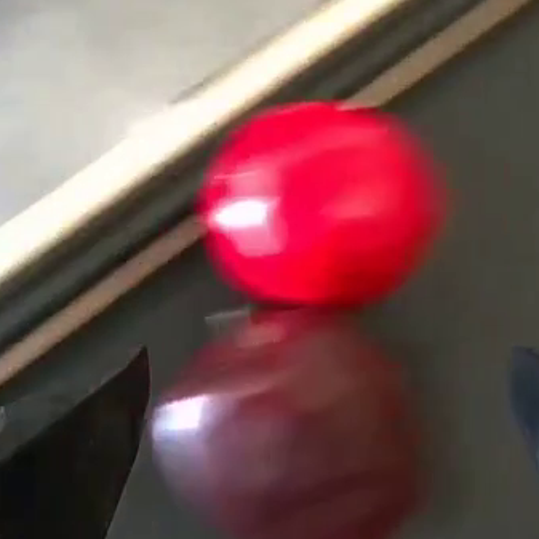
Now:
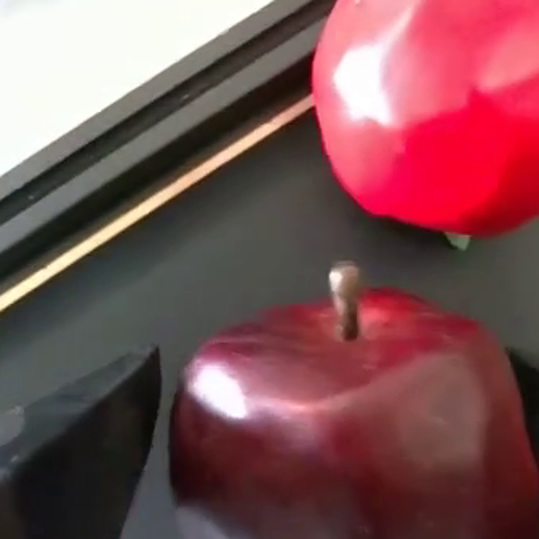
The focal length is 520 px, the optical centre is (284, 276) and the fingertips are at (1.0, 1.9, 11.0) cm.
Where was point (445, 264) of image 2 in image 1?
[339, 325]
